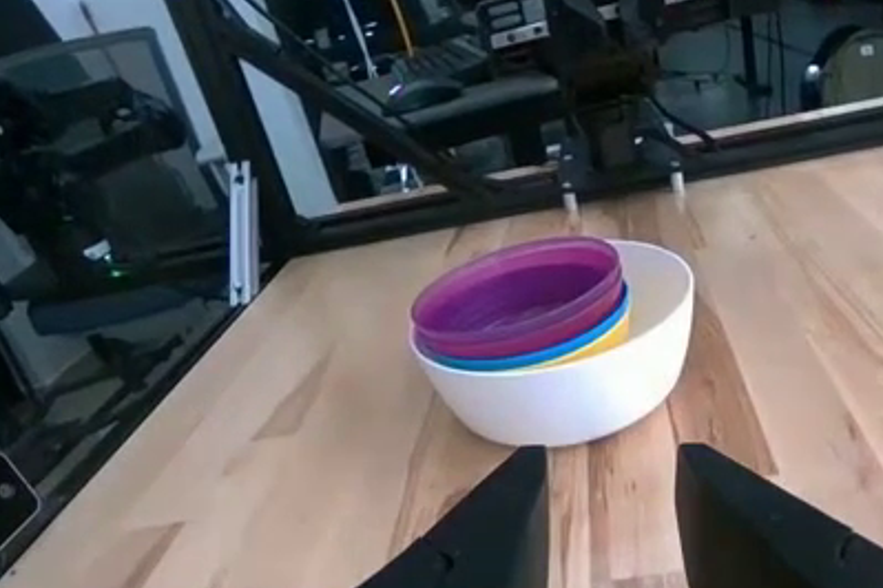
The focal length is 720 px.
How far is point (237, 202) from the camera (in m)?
0.72
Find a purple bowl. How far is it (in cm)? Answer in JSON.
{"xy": [518, 301], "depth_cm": 44.5}
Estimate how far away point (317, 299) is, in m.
0.64
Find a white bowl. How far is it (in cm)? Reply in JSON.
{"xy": [556, 405], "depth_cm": 34.5}
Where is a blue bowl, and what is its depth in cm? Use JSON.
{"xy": [479, 365], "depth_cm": 34.9}
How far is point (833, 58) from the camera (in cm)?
310.3
